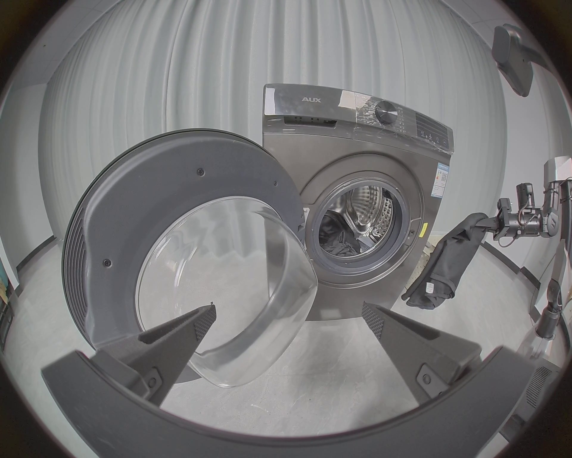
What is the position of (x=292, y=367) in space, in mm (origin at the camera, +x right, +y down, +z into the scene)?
(24, 510, 451)

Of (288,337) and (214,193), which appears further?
(288,337)

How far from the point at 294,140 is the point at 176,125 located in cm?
82.5

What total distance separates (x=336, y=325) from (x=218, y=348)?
554 mm

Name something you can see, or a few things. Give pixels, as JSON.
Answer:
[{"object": "open door", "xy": [225, 287]}]

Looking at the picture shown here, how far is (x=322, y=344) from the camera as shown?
532 mm

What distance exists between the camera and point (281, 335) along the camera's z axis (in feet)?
0.892

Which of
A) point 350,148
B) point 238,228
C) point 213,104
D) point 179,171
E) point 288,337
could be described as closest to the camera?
point 179,171

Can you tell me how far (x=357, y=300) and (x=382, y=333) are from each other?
592mm

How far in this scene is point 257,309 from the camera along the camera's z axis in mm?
326

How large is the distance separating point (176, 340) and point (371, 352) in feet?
2.424

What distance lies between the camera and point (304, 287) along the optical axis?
0.295 metres

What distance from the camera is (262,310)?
34.1cm

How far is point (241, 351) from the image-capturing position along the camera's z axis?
0.246m

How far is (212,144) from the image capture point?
0.477 feet

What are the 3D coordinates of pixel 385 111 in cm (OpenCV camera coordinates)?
(23.7, -27.7, 27.1)

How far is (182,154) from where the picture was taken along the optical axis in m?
0.124
